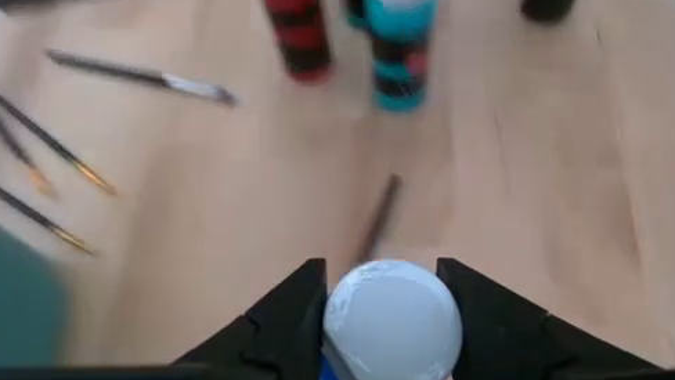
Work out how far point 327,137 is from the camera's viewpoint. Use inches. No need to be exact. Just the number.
11
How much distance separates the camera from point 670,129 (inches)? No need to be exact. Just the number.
10
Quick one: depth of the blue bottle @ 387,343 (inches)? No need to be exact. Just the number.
3
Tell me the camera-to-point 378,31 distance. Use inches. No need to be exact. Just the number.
9
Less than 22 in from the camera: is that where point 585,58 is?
Yep
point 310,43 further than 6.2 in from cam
Yep
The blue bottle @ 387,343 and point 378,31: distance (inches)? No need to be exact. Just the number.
7
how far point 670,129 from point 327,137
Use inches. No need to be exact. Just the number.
8
